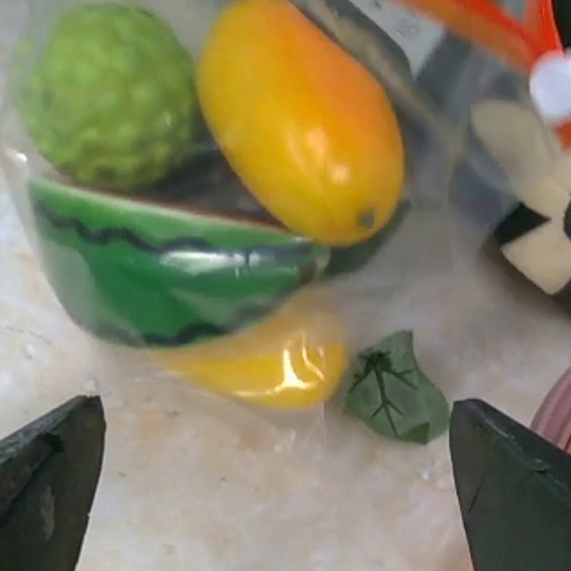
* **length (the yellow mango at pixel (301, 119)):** 10.4 centimetres
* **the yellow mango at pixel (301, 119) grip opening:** 6.5 centimetres
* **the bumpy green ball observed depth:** 26.8 centimetres
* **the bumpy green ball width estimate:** 7.0 centimetres
